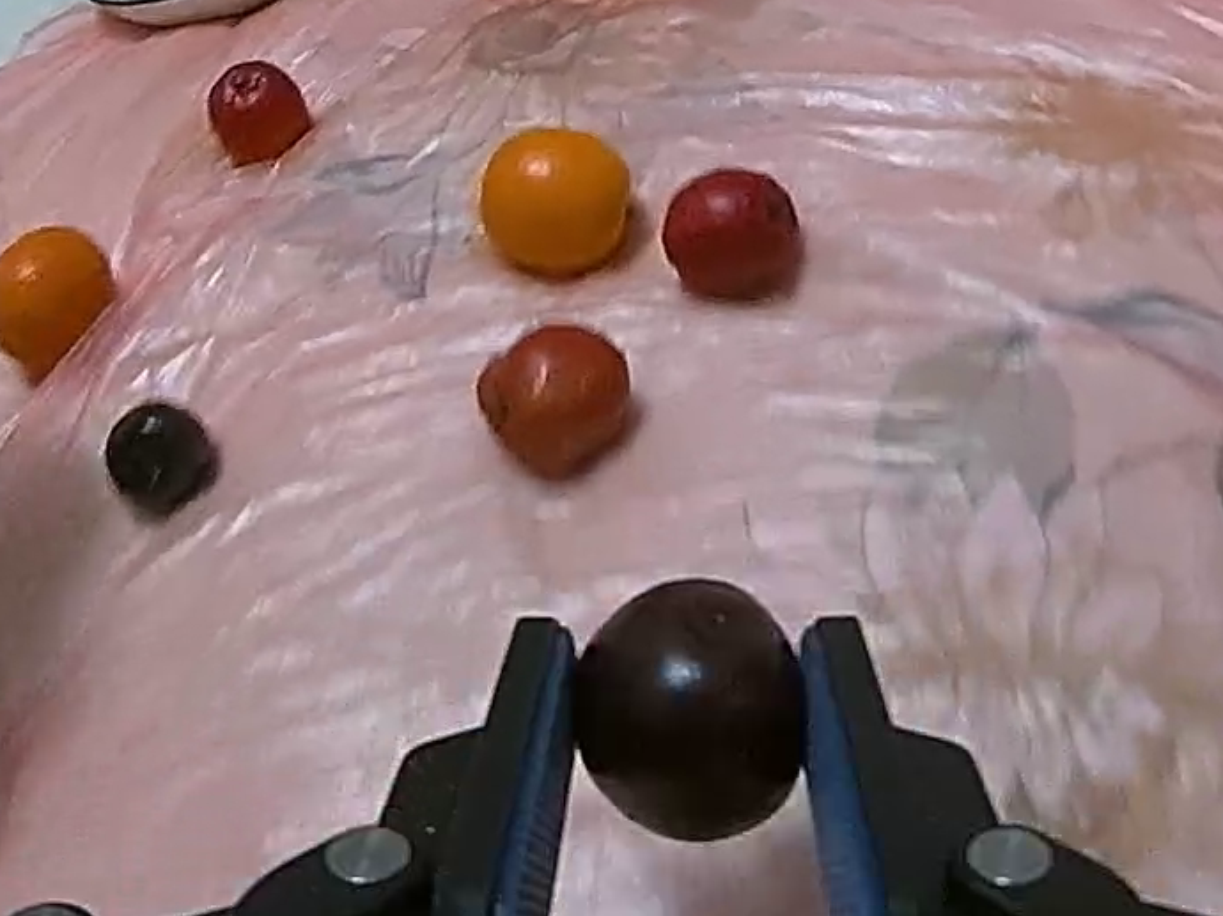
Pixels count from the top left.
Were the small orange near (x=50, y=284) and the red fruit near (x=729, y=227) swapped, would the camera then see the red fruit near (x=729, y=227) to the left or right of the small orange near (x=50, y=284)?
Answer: left
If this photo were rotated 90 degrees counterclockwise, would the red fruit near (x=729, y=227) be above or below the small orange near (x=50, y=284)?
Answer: above
